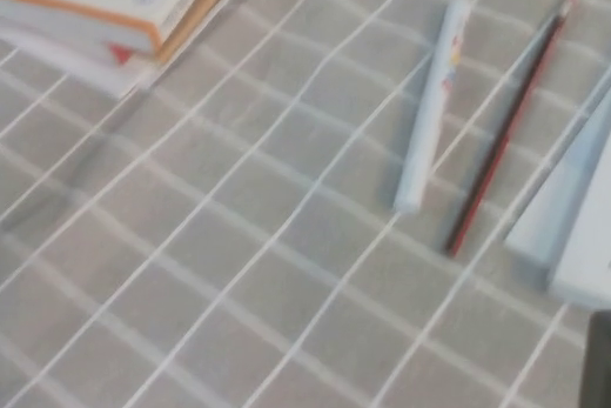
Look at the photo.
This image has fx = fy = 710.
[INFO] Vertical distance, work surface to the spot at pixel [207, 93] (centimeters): 0.0
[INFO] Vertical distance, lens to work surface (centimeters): 31.5
